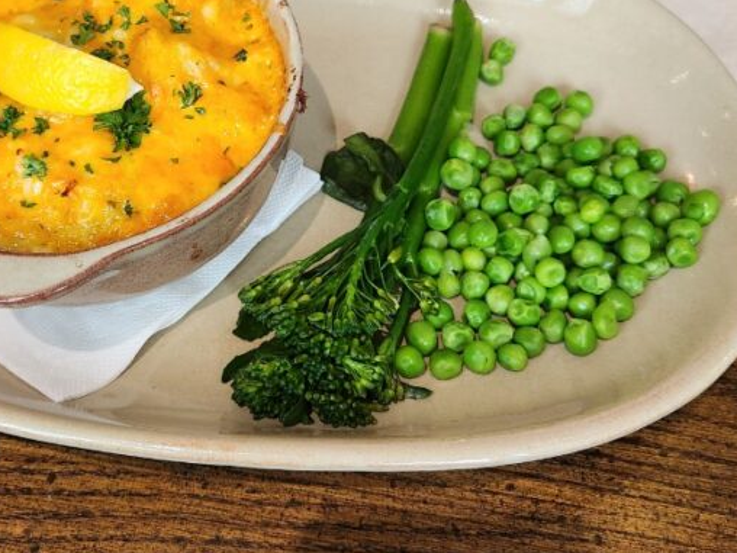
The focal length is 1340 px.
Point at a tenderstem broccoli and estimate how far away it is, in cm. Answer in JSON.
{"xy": [360, 267], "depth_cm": 42.1}
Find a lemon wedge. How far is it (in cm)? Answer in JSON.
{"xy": [52, 74], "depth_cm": 41.2}
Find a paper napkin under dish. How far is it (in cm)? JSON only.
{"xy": [77, 327], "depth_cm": 42.0}
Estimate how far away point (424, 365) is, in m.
0.423
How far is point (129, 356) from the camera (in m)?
0.415
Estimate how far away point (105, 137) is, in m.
0.415
